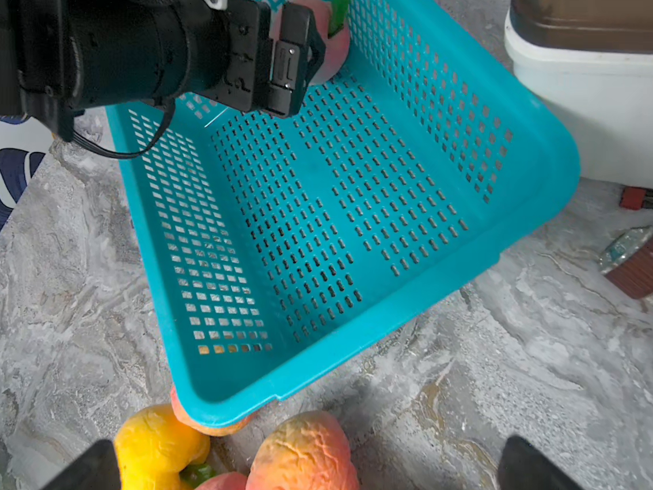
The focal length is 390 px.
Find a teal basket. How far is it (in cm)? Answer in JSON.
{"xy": [316, 223], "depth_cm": 35.7}
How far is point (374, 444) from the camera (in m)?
0.285
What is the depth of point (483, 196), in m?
0.282
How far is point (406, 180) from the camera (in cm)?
33.1
